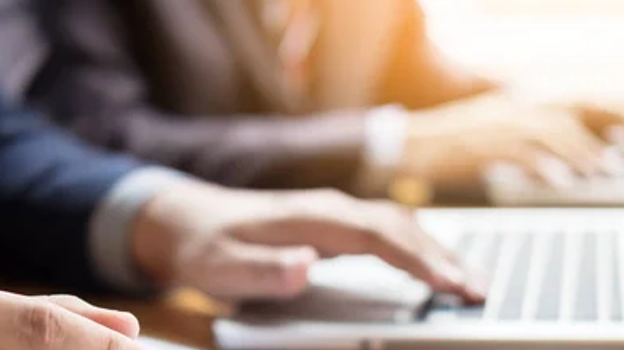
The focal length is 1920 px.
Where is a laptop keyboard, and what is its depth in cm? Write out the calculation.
Pixel: (543, 277)
Edge pixels: (434, 302), (620, 277)
Apparent span = √((620 - 434)² + (302 - 277)²) = 188 px
True span ≈ 9.7 cm
Distance = focal length × true span / apparent span = 1920 × 9.7 / 188 = 99.1 cm
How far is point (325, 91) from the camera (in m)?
1.627
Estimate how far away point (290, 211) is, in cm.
99.3
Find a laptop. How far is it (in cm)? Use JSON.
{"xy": [612, 189], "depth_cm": 124.8}
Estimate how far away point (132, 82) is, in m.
1.471
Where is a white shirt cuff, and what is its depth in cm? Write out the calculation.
Pixel: (120, 227)
Edge pixels: (104, 283), (144, 168)
Apparent span = √((144 - 104)² + (283 - 168)²) = 122 px
True span ≈ 6.7 cm
Distance = focal length × true span / apparent span = 1920 × 6.7 / 122 = 105.4 cm
